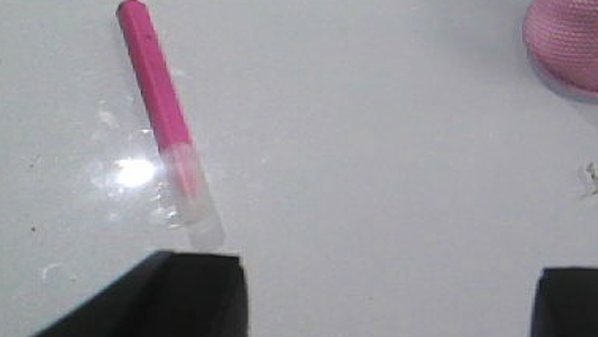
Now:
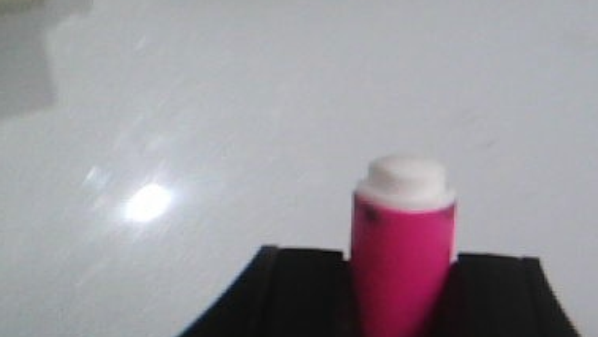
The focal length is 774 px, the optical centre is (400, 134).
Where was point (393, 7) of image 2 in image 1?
out of view
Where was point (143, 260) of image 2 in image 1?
out of view
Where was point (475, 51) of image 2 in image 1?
out of view
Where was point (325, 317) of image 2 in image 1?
on the gripper
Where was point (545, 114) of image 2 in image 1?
out of view
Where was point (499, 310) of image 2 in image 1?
on the gripper
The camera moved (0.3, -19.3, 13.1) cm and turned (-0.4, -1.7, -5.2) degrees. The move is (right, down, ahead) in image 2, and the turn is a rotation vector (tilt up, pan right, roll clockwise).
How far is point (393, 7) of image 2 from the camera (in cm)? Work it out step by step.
Match in image 1: out of view, so can't triangulate
Estimated depth ≈ 39.9 cm
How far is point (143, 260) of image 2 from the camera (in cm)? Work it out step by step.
Match in image 1: out of view, so can't triangulate
Estimated depth ≈ 32.6 cm
